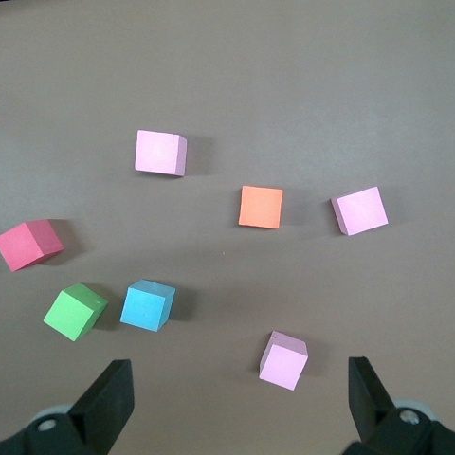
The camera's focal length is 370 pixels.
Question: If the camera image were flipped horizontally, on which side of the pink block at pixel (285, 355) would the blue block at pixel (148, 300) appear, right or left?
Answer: right

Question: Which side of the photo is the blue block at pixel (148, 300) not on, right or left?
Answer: right

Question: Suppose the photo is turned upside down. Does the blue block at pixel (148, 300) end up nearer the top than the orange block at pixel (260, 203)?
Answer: yes

